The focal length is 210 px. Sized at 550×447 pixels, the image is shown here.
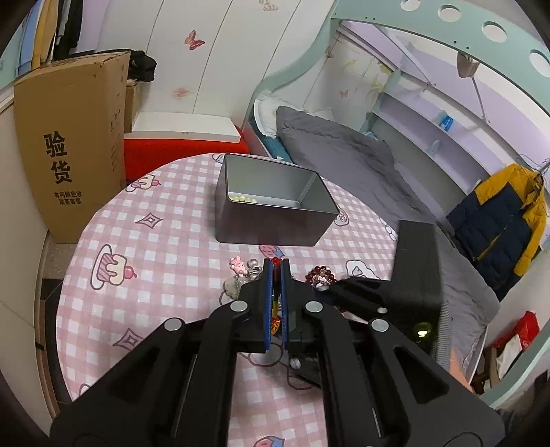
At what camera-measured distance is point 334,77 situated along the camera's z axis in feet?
4.450

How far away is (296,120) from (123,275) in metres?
1.249

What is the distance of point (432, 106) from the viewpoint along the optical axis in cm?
121.5

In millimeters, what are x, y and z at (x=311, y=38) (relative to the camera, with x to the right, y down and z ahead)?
(240, -1168, 1067)

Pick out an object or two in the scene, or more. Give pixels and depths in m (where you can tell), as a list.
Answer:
- pink charm (238, 265): 0.226 m
- grey metal tin (275, 203)
- grey blanket (344, 151): 1.230 m
- pale yellow bead string (242, 198)
- pink checked cloth (155, 241): 0.208 m
- tall cardboard box (69, 144)

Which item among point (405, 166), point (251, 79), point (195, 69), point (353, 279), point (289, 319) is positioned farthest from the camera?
point (405, 166)

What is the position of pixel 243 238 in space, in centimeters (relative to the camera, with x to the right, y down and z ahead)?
(-3.8, 3.2, 24.9)

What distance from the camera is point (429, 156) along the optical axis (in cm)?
125.5

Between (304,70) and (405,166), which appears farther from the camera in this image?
(405,166)

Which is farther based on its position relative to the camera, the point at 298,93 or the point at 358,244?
the point at 298,93

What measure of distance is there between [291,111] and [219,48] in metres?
0.616

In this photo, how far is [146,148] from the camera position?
2.981 feet

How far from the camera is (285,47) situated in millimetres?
1085

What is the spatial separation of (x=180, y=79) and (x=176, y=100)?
141 millimetres

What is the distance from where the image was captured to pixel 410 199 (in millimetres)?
1136

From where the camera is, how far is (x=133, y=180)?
3.280 feet

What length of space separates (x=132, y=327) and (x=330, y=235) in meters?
0.296

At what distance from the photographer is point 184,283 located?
7.50 inches
